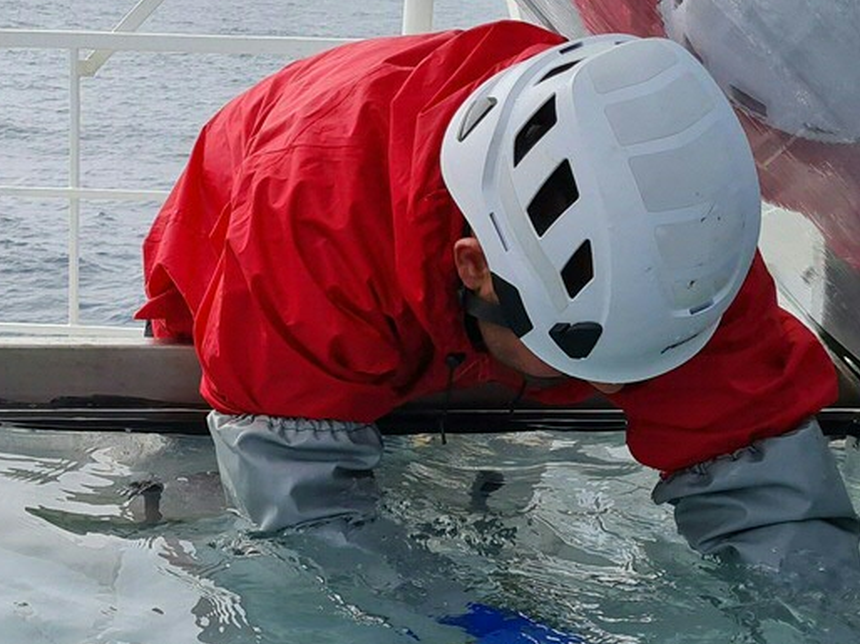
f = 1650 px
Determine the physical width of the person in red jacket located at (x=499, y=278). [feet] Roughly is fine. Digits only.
2
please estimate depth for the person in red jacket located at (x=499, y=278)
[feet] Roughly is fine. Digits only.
4
